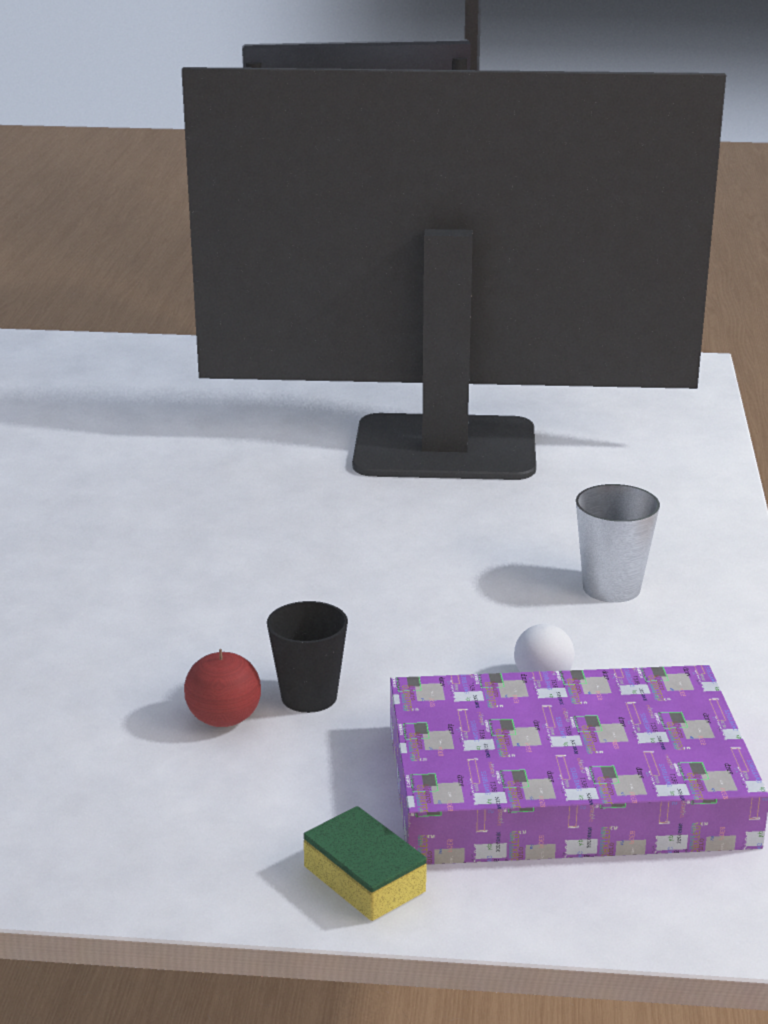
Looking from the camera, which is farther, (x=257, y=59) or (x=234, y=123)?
(x=257, y=59)

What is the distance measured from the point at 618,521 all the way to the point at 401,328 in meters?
0.45

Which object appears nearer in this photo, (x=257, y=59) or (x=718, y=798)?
(x=718, y=798)

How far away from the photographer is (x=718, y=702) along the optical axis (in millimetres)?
1451

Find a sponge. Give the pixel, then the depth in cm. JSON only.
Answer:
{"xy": [365, 862], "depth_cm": 128.8}

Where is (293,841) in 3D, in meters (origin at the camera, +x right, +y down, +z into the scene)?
(-0.074, 0.270, 1.366)

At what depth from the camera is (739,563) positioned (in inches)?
70.27

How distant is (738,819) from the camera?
1.34m

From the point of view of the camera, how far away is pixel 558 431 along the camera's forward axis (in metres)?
2.09

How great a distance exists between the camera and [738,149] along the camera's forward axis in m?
5.63

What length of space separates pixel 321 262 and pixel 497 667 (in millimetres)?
585

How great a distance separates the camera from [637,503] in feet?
5.66

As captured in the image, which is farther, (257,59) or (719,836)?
(257,59)

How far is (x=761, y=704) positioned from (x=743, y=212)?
12.082 feet

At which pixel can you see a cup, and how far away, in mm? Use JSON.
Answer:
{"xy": [308, 661], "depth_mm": 1498}

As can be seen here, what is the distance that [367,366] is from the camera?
1997 mm

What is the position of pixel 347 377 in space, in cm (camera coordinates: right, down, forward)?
(-4.4, -16.2, 200.5)

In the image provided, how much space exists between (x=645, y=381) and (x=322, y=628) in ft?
2.05

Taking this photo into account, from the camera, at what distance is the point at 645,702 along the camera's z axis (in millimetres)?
1451
